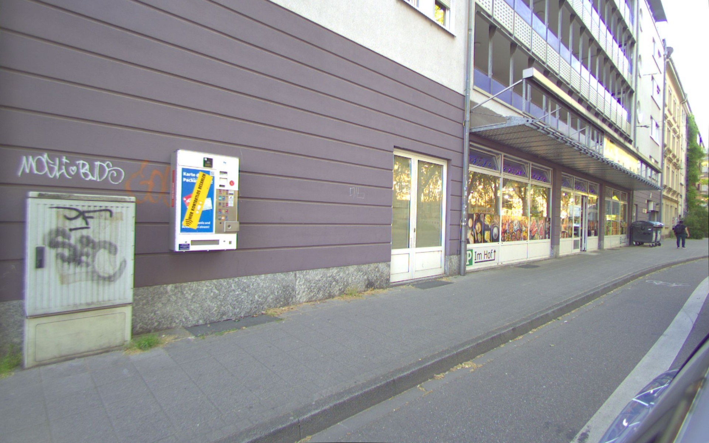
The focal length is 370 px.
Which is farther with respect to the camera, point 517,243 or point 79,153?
point 517,243

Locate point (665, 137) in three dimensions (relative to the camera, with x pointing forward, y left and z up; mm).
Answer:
(29489, -25378, 6213)

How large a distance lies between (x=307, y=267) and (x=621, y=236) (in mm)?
21180

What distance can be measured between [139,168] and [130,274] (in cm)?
105

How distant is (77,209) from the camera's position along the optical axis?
3.16 metres

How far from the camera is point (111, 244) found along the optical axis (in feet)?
10.9

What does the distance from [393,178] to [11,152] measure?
16.4 feet

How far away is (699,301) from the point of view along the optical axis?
22.9 ft

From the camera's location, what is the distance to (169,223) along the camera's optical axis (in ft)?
13.1

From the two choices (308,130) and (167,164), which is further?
(308,130)

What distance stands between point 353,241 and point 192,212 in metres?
2.70

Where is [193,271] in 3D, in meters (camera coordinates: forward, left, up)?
(4.15, 1.77, -0.59)

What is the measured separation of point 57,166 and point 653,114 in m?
32.9

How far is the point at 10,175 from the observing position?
10.2 ft

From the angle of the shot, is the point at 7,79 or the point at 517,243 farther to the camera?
the point at 517,243

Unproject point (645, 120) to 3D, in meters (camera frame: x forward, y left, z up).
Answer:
(23.12, -18.64, 5.89)

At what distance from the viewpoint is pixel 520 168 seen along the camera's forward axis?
12282 mm

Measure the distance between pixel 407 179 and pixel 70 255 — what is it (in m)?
5.35

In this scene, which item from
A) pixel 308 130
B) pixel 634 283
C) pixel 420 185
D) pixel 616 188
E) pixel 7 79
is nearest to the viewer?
pixel 7 79

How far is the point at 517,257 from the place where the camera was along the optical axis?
10559 mm

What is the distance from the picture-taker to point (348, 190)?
5790 mm

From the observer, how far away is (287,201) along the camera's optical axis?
5.01m

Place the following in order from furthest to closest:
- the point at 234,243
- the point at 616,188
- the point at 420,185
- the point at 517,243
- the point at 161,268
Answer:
the point at 616,188 → the point at 517,243 → the point at 420,185 → the point at 234,243 → the point at 161,268
